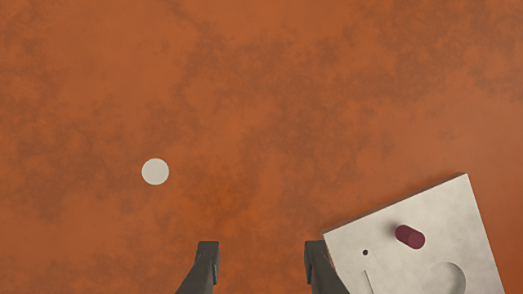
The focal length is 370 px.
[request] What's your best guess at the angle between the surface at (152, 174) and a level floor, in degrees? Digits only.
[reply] 0
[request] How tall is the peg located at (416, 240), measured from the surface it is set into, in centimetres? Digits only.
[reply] 2
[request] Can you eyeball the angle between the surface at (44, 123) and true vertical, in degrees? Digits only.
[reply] 90
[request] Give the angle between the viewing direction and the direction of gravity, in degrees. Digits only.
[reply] 9
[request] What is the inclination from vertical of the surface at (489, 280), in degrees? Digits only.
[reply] 90
